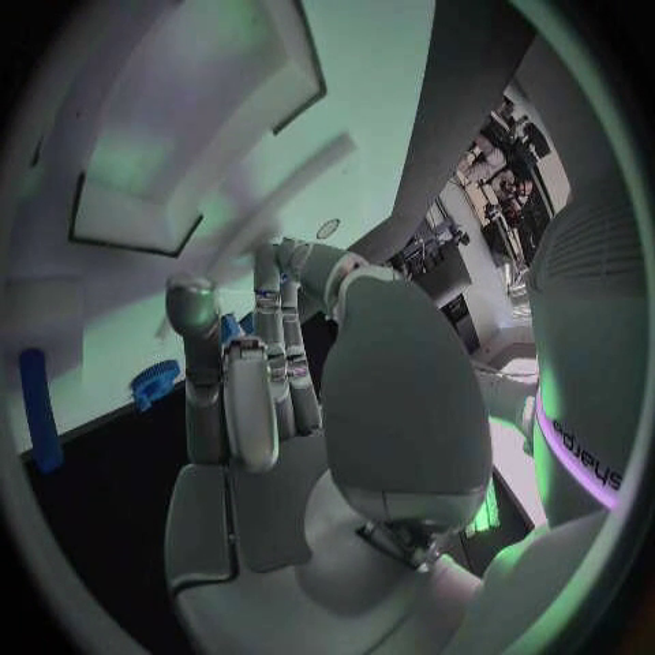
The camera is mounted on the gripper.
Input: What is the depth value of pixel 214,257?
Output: roughly 93 mm
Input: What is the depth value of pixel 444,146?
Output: roughly 128 mm
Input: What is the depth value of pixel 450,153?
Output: roughly 148 mm
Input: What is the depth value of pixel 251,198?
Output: roughly 76 mm
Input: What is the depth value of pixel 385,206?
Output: roughly 184 mm
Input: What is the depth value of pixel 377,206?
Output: roughly 170 mm
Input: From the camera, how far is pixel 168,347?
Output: roughly 137 mm
